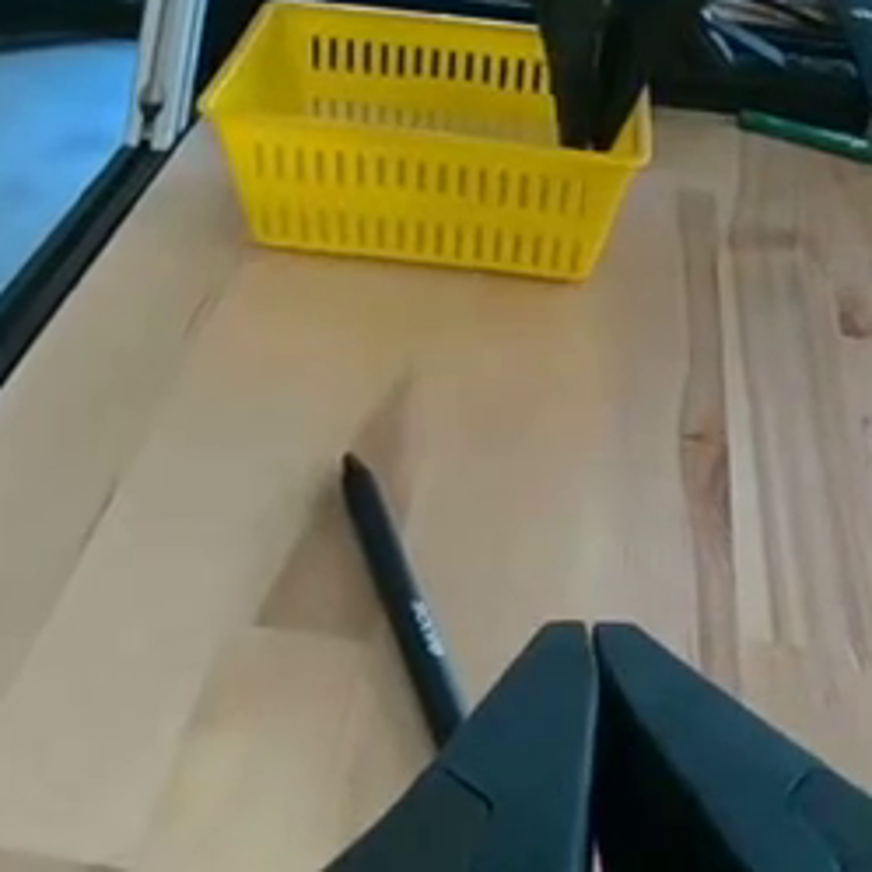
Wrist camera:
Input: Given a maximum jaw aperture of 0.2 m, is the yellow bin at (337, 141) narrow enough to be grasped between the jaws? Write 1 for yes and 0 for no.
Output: 1
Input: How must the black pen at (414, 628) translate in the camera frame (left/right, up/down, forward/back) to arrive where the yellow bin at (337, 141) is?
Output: 0.033 m left; 0.150 m up; 0.101 m forward.
